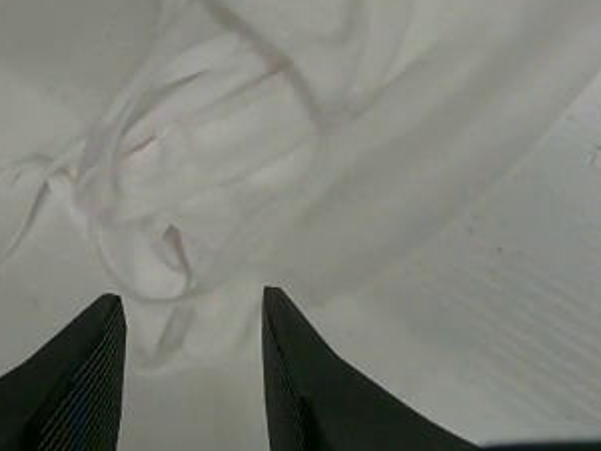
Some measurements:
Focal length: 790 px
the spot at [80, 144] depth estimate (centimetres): 28.2
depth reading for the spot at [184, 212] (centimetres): 26.9
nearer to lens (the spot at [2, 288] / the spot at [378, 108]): spot at [378, 108]
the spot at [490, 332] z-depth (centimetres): 23.9
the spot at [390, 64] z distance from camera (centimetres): 24.9
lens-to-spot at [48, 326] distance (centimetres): 28.4
